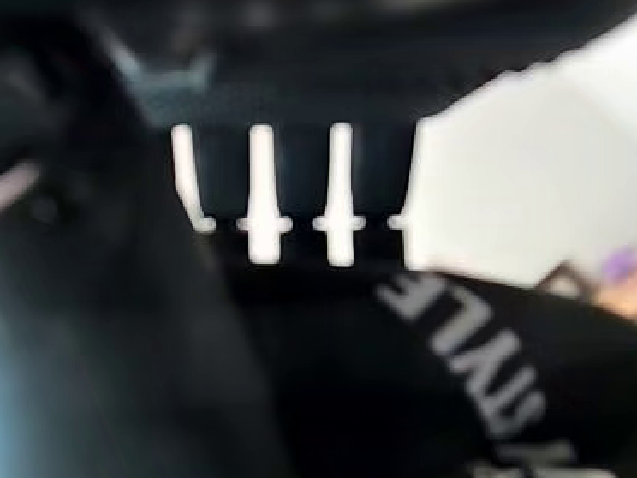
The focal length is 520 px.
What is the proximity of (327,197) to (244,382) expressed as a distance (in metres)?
0.04

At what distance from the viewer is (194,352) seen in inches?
2.50

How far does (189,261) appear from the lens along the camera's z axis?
0.212 ft

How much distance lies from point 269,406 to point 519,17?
0.187 ft

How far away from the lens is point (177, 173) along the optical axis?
0.219 feet

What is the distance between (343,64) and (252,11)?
0.048 feet

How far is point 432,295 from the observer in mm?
83

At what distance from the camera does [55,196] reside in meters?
0.05

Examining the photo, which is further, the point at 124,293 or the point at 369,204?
the point at 369,204

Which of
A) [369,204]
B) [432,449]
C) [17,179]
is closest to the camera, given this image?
[17,179]

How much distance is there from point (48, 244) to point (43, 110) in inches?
0.55

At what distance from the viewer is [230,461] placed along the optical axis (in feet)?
0.21

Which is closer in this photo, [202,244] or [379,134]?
[202,244]

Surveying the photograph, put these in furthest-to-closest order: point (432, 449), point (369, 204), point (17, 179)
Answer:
point (369, 204)
point (432, 449)
point (17, 179)

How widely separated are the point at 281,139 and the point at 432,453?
55 millimetres

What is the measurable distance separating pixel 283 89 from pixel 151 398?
0.04 meters

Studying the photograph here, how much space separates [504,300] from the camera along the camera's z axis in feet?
0.27

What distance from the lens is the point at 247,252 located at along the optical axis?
3.63 inches

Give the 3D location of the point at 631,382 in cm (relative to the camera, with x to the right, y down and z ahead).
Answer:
(4.6, 2.1, 7.8)

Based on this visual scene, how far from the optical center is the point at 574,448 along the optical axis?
75mm

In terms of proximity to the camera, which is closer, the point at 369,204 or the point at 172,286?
the point at 172,286

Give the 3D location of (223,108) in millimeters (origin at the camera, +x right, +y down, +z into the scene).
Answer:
(-14, -19, 74)

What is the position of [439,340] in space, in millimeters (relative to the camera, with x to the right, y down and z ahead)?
(18, 15, 80)
